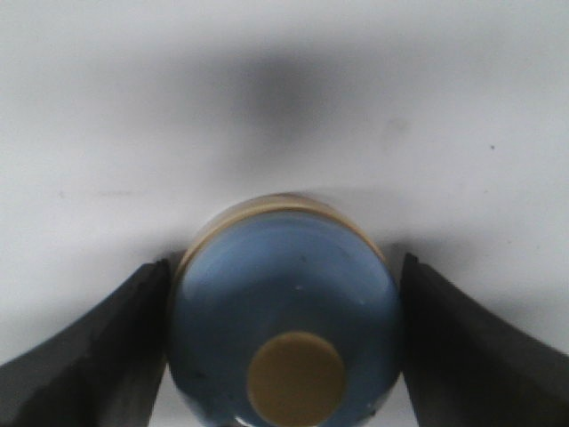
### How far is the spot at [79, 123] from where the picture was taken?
It's roughly 12.1 centimeters from the lens.

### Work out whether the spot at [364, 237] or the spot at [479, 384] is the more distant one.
It would be the spot at [364, 237].

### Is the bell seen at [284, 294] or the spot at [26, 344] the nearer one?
the bell seen at [284, 294]

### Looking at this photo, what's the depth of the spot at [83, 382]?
I'd estimate 7.3 centimeters.

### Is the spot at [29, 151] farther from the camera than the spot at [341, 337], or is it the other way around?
The spot at [29, 151].

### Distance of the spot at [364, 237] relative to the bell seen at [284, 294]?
About 4.3 centimeters.

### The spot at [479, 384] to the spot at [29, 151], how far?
Close to 12.2 centimeters.

